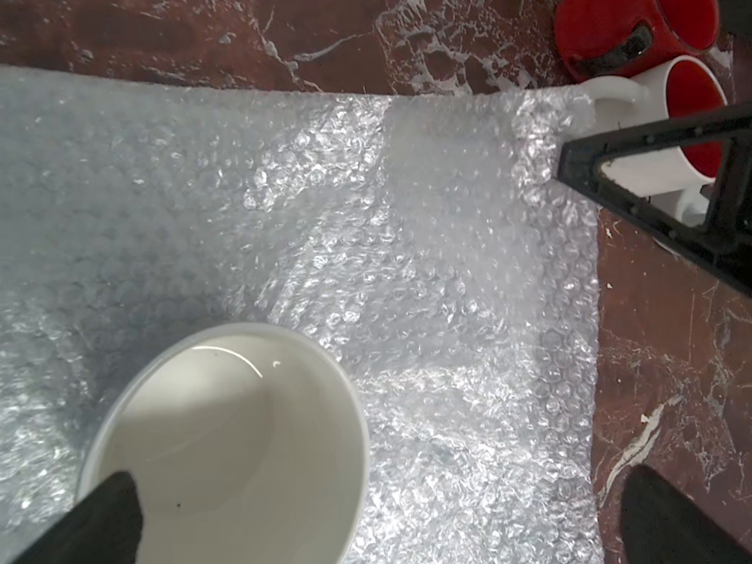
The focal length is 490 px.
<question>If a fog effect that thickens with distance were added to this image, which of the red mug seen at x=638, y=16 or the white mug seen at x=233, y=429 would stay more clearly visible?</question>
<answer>the white mug</answer>
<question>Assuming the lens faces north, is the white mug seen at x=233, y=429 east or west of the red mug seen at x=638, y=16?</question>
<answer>west</answer>
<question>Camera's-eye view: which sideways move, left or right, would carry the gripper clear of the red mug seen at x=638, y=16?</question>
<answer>left</answer>
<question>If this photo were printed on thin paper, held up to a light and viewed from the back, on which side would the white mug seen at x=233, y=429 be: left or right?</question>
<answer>right</answer>
